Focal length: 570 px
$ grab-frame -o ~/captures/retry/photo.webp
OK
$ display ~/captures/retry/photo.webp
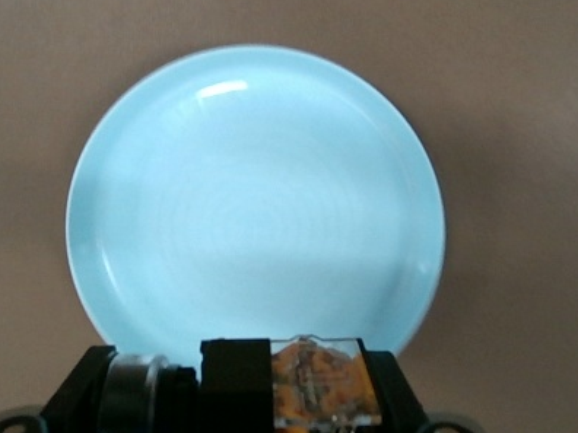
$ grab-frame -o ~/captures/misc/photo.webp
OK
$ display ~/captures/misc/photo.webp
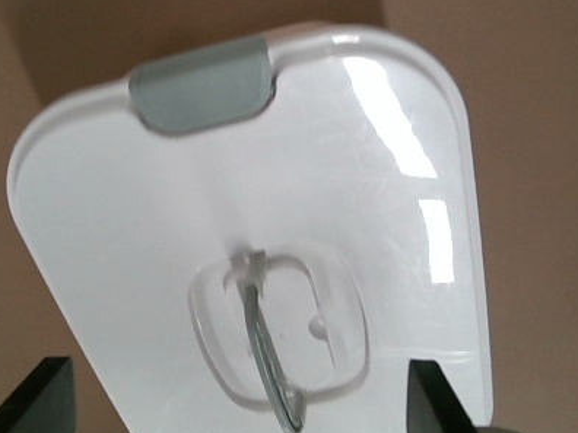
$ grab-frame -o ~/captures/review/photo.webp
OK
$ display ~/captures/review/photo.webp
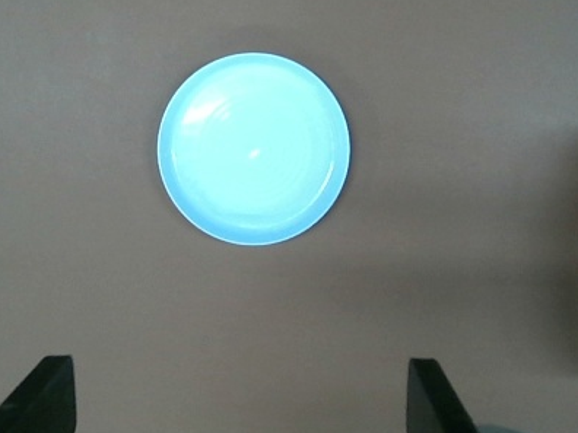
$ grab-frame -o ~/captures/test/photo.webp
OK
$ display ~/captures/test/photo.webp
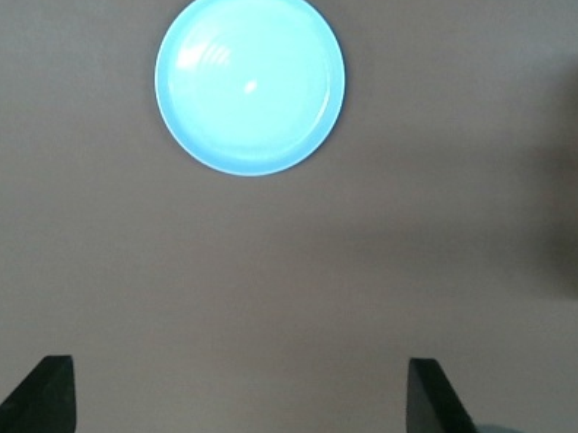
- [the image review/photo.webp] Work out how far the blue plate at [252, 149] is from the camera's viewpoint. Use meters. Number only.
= 0.55
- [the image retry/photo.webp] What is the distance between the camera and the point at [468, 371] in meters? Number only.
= 0.31
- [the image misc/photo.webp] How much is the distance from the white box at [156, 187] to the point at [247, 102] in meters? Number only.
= 0.07
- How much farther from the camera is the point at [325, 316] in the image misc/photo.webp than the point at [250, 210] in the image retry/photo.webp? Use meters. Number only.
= 0.05
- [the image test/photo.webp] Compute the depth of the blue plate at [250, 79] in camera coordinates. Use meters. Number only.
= 0.56
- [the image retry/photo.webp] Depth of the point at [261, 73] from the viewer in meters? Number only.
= 0.27
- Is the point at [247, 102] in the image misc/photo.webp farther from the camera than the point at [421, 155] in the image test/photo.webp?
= no
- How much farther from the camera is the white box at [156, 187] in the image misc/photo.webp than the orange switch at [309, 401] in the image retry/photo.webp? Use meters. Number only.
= 0.15
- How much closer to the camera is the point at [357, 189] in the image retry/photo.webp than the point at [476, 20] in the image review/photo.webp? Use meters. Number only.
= 0.26
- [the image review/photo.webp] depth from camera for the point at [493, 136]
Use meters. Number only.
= 0.56
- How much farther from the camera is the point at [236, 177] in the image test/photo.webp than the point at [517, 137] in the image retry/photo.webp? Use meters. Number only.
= 0.30
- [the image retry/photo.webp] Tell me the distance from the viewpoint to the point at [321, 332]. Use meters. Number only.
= 0.30
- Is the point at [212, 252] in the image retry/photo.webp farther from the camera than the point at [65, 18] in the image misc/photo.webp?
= no
